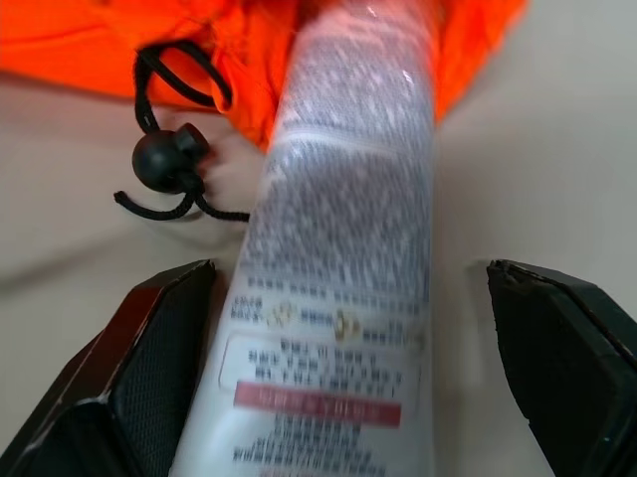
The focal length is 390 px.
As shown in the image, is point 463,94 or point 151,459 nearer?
point 151,459

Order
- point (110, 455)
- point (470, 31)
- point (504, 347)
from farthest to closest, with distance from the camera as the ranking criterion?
point (470, 31) → point (504, 347) → point (110, 455)

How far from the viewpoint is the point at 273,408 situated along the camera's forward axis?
0.218 ft

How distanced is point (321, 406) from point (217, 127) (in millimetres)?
91

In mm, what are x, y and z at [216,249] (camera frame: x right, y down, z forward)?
(-27, 4, 109)

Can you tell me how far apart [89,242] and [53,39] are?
58mm

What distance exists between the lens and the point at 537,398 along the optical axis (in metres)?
0.075

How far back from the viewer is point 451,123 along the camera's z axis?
0.133m

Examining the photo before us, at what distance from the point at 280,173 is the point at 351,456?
5.8 centimetres

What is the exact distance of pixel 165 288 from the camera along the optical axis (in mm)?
77

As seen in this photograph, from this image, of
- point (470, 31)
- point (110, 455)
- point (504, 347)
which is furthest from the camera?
point (470, 31)

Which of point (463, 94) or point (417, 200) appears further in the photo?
point (463, 94)

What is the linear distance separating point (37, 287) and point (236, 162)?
6.3cm

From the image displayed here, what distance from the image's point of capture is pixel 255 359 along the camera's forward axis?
70 millimetres

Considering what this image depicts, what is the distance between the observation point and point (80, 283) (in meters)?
0.101

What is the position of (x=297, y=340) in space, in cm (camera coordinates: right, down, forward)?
(-0.3, 1.9, 7.1)

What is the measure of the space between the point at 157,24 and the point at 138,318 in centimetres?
7.7

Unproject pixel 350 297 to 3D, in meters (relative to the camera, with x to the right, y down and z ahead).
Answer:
(0.007, 0.012, 0.075)

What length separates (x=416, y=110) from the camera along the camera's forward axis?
0.354 feet

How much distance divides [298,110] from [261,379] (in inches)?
2.44

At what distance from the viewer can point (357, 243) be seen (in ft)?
0.262

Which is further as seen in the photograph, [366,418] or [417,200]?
[417,200]

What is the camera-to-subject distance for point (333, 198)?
83mm
